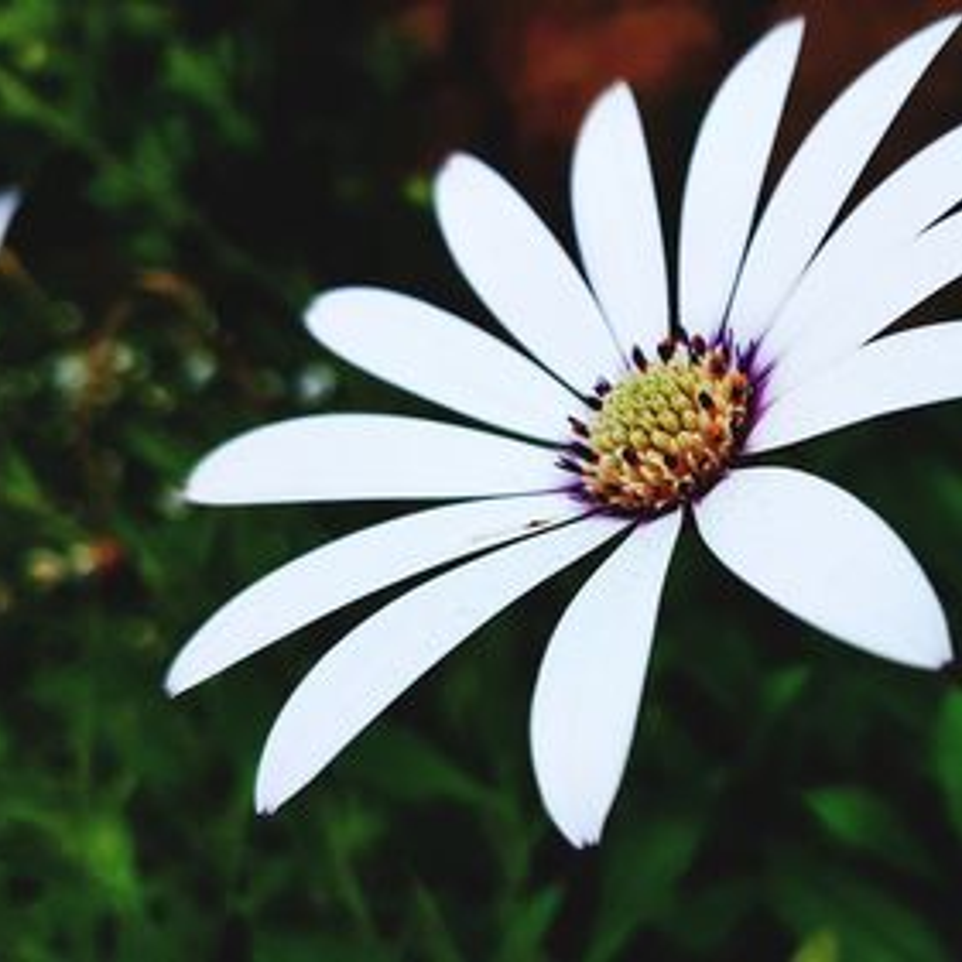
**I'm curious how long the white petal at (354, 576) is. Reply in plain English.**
I'd say 2.5 cm.

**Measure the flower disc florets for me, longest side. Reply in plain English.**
1.3 cm.

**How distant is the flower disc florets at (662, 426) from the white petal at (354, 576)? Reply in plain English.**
They're about 2.6 cm apart.

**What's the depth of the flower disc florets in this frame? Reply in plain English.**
It's about 16.7 cm away.

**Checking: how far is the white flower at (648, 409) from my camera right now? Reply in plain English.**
Estimated at 16.7 cm.

